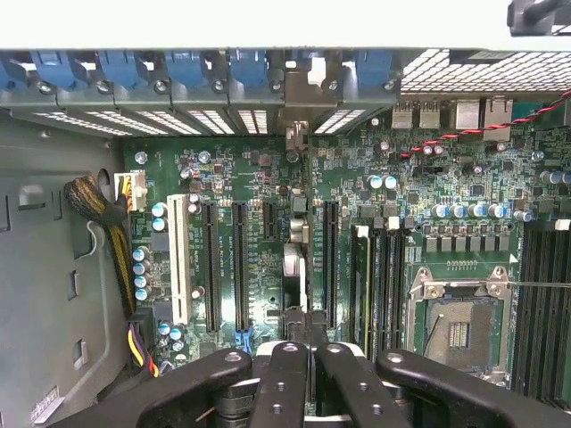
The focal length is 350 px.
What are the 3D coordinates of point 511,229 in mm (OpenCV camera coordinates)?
(162, 8, 248)

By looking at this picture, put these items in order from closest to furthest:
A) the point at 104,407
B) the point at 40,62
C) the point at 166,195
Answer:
the point at 104,407 → the point at 40,62 → the point at 166,195

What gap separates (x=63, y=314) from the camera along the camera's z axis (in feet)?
0.570

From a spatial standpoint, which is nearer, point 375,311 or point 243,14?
point 243,14

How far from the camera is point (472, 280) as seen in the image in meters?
0.250

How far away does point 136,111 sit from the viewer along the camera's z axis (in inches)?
5.55

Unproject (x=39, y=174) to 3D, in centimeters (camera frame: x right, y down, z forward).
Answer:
(-11.1, -2.0, 15.7)

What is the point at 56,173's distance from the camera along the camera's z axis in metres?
0.170

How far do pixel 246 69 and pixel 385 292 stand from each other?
0.616ft

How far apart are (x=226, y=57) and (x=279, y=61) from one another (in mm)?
18

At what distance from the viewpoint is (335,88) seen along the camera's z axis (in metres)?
0.127

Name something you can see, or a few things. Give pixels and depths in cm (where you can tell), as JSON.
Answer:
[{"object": "gpu", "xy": [302, 267]}, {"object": "green motherboard", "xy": [428, 178], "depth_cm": 24.1}, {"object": "empty processor socket", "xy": [458, 329], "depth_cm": 25.4}]

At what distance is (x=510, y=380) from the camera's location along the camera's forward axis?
0.854 ft

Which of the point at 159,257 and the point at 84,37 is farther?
the point at 159,257

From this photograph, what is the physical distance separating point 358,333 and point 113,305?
0.550 ft

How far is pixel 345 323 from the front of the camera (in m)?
0.251

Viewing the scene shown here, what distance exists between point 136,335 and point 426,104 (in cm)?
23.2

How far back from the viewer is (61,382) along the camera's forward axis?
171 millimetres
